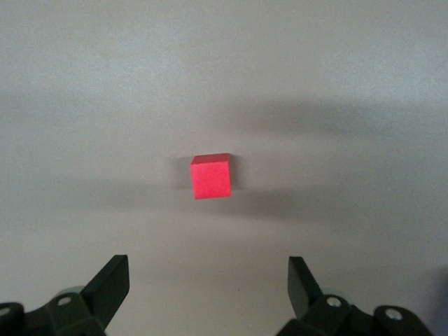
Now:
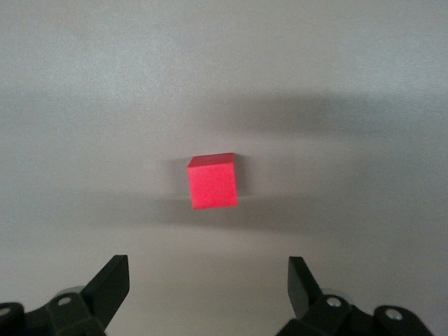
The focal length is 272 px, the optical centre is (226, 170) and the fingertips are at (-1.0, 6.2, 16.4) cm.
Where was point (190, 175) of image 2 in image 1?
[193, 171]
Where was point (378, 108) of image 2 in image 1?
[366, 113]
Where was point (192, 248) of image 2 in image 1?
[191, 233]
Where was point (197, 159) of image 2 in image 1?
[199, 157]
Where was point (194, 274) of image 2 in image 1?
[192, 256]
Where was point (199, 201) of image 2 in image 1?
[199, 193]
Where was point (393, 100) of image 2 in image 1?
[381, 105]
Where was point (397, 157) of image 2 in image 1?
[384, 156]
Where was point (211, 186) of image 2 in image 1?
[210, 180]
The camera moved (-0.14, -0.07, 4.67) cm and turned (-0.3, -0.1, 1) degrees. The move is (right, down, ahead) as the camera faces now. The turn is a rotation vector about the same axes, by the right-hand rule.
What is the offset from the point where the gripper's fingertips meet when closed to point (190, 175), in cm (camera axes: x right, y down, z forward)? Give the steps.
In image 1: (193, 171)
Lens distortion: small
Corrected for the turn = (193, 171) rotated by (0.3, 0.1, -1) degrees = (193, 170)
Parallax in y = 170 - 175 = -5 px, too small to triangulate
Depth ≈ 19.2 cm
Right of the camera = (x - centre x) · depth / focal length = (190 - 226) · 19.2 / 272 = -2.5 cm
Down from the camera = (y - centre y) · depth / focal length = (175 - 170) · 19.2 / 272 = 0.4 cm
Offset = (right, down, depth) - fingertips = (-2.5, 0.4, 19.2) - (-1.0, 6.2, 16.4) = (-1.5, -5.8, 2.8) cm
Is that point where the fingertips would close? no
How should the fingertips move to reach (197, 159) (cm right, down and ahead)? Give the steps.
In image 1: (199, 157)
Lens distortion: small
Corrected for the turn = (199, 157) rotated by (0.3, 0.1, -1) degrees = (199, 156)
Parallax in y = 156 - 159 = -3 px, too small to triangulate
Depth ≈ 21.4 cm
Right of the camera = (x - centre x) · depth / focal length = (197 - 226) · 21.4 / 272 = -2.3 cm
Down from the camera = (y - centre y) · depth / focal length = (159 - 170) · 21.4 / 272 = -0.9 cm
Offset = (right, down, depth) - fingertips = (-2.3, -0.9, 21.4) - (-1.0, 6.2, 16.4) = (-1.3, -7.1, 5.0) cm
Is that point where the fingertips would close? no
